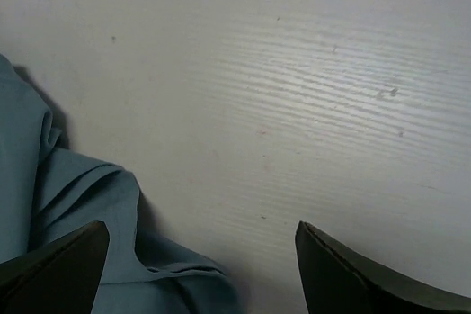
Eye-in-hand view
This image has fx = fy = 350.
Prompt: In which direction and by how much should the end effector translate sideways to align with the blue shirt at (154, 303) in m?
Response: left: 0.031 metres

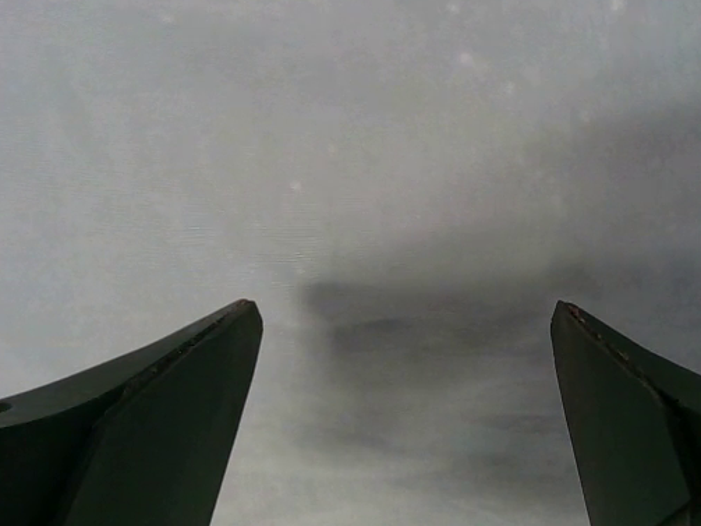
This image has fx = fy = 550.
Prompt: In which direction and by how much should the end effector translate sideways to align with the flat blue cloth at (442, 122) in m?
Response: right: 0.010 metres

